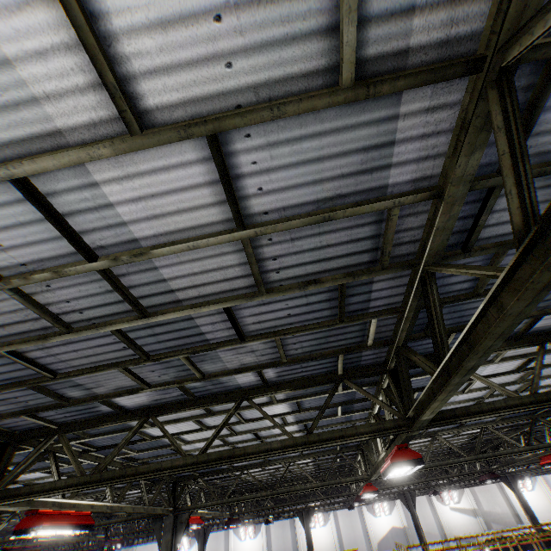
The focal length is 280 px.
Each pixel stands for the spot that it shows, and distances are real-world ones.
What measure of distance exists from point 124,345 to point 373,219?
354 centimetres

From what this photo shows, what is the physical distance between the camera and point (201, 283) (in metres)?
3.06

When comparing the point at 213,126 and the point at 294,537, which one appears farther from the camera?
the point at 294,537

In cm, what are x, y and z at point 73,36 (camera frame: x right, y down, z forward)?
(-110, -131, 150)

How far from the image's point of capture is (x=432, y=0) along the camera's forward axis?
1.58 meters

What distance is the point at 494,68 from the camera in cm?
171

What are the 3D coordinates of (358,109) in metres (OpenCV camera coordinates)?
(0.59, -1.17, 1.95)

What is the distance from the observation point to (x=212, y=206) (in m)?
2.37

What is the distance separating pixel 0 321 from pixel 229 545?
42.2 metres

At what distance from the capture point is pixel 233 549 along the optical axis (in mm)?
31766

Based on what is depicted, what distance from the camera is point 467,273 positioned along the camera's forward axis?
7.91ft

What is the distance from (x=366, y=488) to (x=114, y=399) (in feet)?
35.0

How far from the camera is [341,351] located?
15.0 ft

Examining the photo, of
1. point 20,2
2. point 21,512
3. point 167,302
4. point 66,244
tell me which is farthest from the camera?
point 21,512

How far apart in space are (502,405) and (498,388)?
282 mm

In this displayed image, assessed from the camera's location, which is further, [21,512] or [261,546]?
[261,546]

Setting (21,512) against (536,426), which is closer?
(21,512)

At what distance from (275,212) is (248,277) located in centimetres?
89

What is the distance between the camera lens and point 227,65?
1.68 meters

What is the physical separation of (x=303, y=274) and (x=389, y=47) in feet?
6.72

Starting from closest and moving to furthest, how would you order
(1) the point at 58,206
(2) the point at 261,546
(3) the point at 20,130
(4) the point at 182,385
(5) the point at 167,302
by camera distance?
(3) the point at 20,130 < (1) the point at 58,206 < (5) the point at 167,302 < (4) the point at 182,385 < (2) the point at 261,546

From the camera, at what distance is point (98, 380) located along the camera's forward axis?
4.39 m

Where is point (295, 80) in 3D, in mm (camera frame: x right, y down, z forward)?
(131, -1259, 1779)
